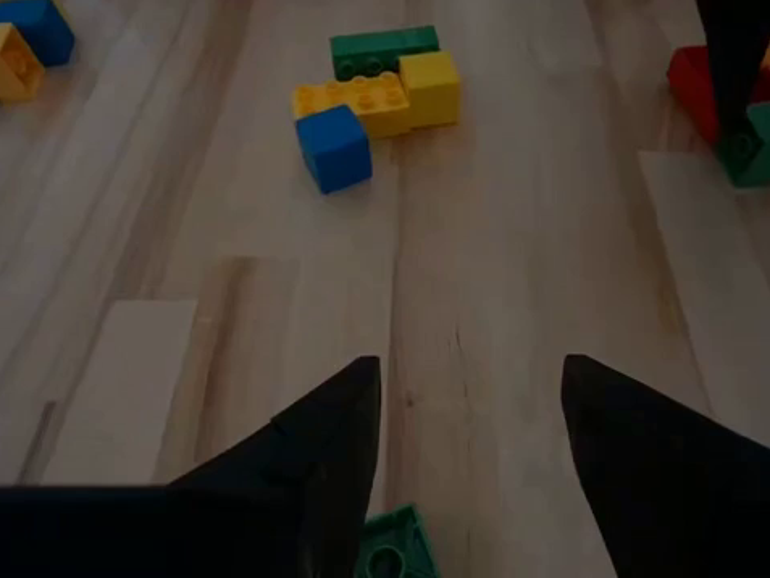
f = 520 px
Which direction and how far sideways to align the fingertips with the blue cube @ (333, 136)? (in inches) 2.3 inches left
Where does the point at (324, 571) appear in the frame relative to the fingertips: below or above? below
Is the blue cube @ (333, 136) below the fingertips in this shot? no
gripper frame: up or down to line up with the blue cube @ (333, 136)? up
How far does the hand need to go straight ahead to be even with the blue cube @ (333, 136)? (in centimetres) 18.2 centimetres
